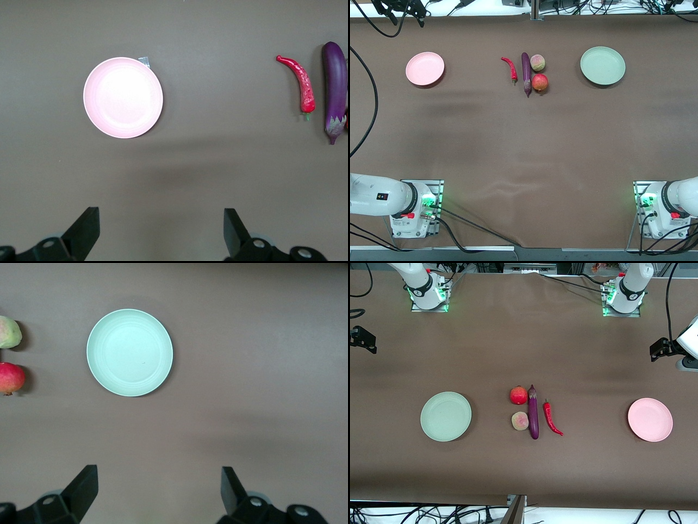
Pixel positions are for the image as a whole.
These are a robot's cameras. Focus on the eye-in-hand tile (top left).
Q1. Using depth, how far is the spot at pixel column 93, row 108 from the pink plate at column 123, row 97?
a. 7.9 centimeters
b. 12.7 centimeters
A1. a. 7.9 centimeters

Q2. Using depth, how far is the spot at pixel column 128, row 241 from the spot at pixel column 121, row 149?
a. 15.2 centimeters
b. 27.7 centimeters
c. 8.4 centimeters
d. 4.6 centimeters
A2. b. 27.7 centimeters

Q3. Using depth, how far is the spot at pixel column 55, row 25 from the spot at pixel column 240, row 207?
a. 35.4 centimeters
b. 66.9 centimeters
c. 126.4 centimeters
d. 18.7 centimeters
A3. b. 66.9 centimeters

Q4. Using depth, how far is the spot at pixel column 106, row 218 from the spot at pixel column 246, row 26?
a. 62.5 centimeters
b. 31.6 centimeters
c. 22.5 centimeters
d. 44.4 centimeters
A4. a. 62.5 centimeters

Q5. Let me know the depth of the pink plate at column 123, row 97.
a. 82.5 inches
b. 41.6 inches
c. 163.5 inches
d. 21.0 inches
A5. d. 21.0 inches

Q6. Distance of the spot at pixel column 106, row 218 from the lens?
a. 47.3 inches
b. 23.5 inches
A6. b. 23.5 inches

